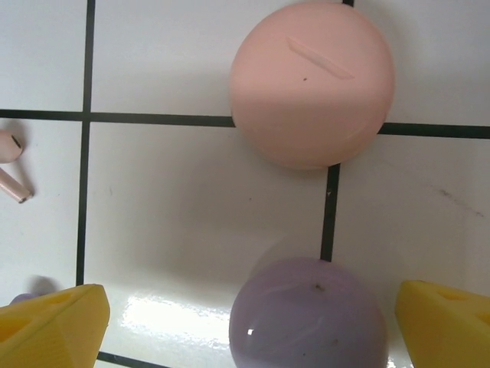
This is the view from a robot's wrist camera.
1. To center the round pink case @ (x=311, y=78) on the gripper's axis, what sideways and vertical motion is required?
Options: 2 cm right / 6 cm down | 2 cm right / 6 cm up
2 cm right / 6 cm up
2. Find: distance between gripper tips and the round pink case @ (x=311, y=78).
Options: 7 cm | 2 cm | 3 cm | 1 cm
7 cm
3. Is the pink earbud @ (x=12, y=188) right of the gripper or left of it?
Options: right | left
left
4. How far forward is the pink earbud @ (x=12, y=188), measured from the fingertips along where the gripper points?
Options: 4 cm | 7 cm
4 cm
